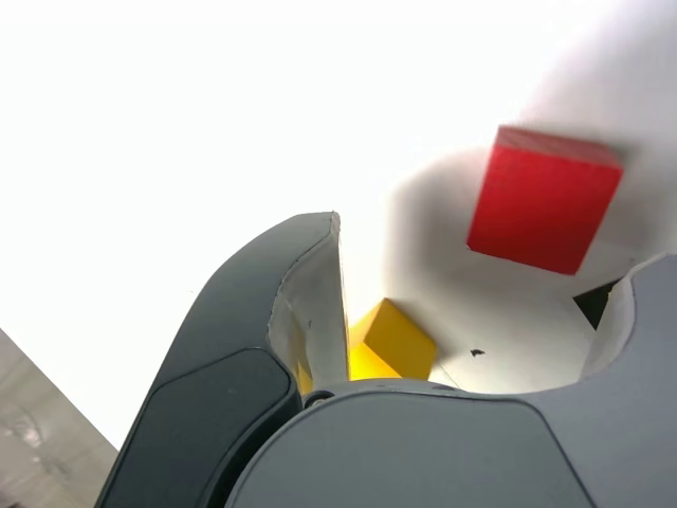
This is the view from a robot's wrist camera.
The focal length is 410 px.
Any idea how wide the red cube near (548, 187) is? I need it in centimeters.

Around 4.0 centimeters, I'd say.

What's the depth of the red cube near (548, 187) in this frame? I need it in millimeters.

The depth is 138 millimeters.

